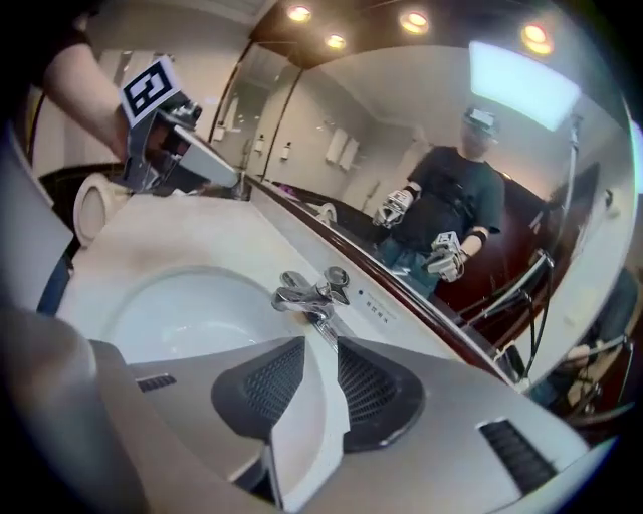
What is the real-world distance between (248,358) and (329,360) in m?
0.204

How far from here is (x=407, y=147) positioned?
1.403 meters

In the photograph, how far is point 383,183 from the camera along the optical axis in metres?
1.651

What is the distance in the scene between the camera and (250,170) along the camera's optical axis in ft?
3.927

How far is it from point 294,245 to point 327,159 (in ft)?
4.901

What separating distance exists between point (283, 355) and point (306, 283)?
11.59 inches

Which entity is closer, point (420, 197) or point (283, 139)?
point (420, 197)

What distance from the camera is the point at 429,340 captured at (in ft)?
0.766

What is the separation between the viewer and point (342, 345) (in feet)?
0.316

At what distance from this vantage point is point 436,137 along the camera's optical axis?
1209mm

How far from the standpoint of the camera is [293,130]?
3.789 ft

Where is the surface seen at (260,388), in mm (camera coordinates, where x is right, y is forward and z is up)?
(-33, 62, -68)

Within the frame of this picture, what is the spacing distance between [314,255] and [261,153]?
4.256 feet

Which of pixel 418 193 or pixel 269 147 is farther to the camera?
pixel 269 147

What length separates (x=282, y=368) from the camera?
0.081 metres

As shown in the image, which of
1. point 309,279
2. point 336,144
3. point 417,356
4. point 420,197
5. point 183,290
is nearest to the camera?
point 417,356

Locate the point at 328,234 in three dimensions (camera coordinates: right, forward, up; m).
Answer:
(0.014, 0.399, 0.066)

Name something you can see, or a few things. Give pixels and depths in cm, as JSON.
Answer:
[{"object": "faucet", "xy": [312, 293], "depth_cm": 25.0}]
